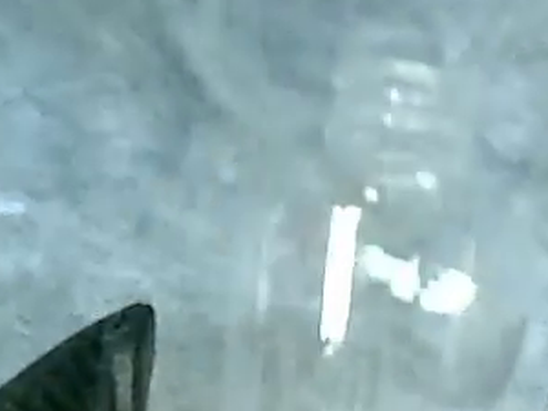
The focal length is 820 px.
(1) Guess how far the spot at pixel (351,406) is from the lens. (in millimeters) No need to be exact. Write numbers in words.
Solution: one hundred forty-seven millimetres
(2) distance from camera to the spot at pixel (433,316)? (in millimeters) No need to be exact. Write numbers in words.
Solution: one hundred forty-three millimetres
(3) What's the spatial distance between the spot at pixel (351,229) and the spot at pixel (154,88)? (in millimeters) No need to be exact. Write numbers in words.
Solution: forty millimetres
